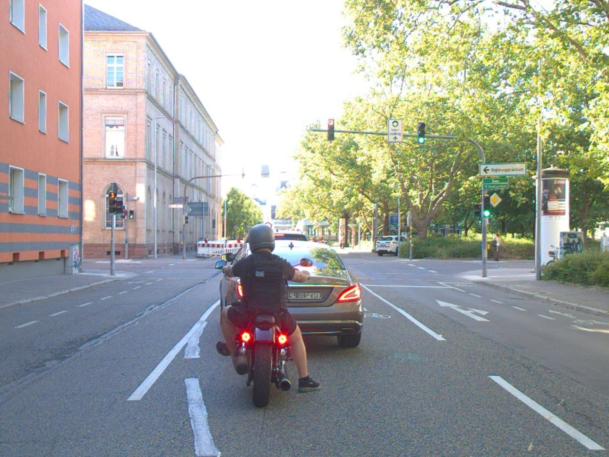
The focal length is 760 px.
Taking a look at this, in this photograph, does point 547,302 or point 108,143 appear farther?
point 108,143

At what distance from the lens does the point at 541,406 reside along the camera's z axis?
7.08 metres

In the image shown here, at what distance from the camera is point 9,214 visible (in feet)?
75.6

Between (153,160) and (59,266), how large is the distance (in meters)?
23.3

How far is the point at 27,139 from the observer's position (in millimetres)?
24686

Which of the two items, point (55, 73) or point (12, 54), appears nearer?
point (12, 54)

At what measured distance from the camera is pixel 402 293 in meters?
21.1

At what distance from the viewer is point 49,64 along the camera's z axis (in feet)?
88.5

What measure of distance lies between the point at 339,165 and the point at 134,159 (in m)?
27.3

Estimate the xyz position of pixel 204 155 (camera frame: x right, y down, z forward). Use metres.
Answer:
(-10.43, -7.27, 79.87)

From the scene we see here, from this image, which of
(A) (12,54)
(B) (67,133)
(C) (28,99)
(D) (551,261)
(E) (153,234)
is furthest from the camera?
(E) (153,234)

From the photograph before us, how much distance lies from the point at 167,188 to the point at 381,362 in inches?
1947

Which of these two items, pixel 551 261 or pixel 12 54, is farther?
pixel 551 261

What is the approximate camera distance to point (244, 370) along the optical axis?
670 cm

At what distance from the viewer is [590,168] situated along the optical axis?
71.3ft

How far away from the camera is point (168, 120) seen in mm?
57375

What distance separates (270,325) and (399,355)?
11.4 feet

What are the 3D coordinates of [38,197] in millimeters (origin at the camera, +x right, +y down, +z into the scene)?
(-9007, -983, 25800)

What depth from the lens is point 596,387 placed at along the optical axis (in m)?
8.07

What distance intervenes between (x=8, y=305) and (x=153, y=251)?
1349 inches

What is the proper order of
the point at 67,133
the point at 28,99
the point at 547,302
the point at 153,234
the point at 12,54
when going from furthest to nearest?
the point at 153,234
the point at 67,133
the point at 28,99
the point at 12,54
the point at 547,302

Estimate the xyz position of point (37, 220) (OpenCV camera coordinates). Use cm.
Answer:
(-900, -25, 2565)

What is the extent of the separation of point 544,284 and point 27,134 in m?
17.2
